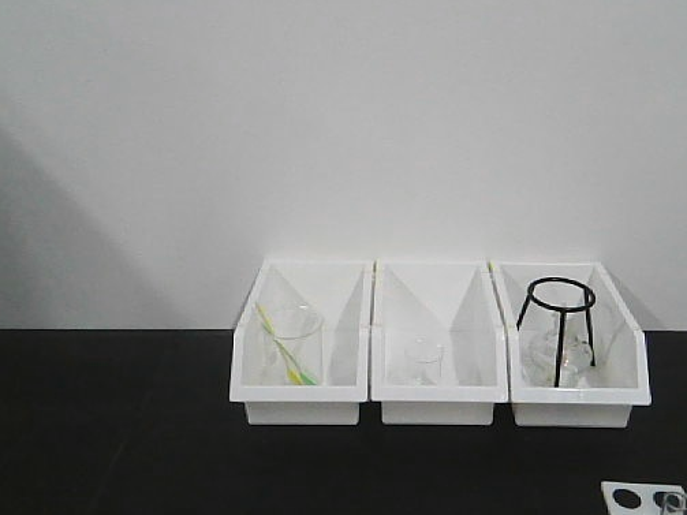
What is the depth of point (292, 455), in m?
0.745
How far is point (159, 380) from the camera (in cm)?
87.9
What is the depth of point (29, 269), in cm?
95.0
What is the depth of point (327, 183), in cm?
89.5
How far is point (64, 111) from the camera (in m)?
0.857
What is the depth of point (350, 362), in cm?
90.8
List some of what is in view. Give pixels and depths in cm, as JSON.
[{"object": "large clear glass beaker", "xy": [291, 335], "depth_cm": 95.0}, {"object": "black wire tripod stand", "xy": [529, 298], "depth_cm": 92.9}, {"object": "clear glassware in right bin", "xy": [556, 353], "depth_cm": 85.6}, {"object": "small clear glass beaker", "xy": [422, 354], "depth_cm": 90.5}, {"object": "yellow green stirring stick", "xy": [295, 373], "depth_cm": 86.4}]
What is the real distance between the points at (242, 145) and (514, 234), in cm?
38.1
